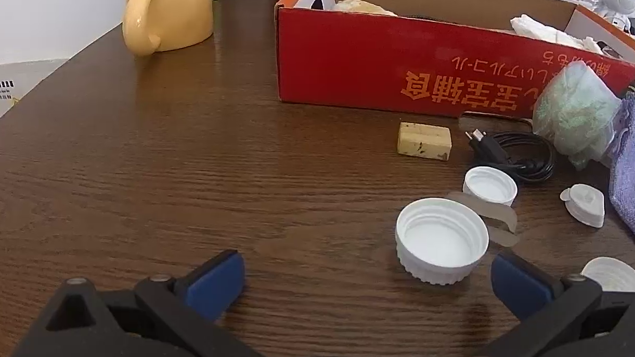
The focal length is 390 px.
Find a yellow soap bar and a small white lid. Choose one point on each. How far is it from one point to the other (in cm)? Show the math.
Yellow soap bar: at (429, 142), depth: about 22.6 cm
Small white lid: at (488, 184), depth: about 20.3 cm
Difference in the image plane: about 3.7 cm
Depth difference = 22.6 - 20.3 = 2.3 cm
Total distance = sqrt(difference in the image plane^2 + depth difference^2) = sqrt(3.7^2 + 2.3^2) = 4.4 cm
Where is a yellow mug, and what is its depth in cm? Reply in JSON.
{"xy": [167, 15], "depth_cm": 32.0}
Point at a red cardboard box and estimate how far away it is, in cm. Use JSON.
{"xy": [447, 55], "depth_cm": 24.2}
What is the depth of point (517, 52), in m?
0.238
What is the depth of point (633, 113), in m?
0.195
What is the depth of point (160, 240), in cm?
16.2
